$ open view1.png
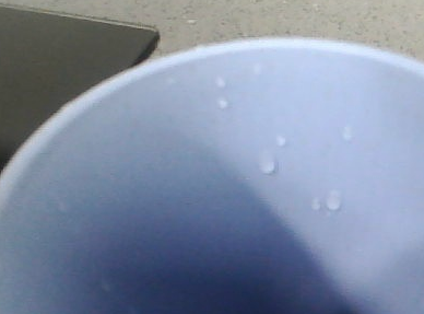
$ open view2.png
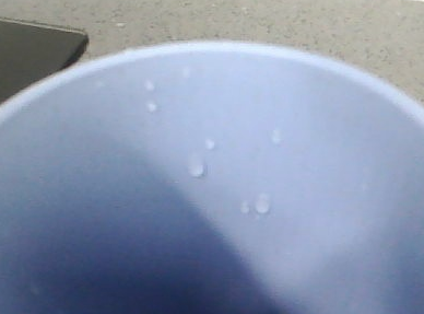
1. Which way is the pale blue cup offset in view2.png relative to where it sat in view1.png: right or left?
Left
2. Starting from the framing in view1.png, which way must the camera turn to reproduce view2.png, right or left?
Right
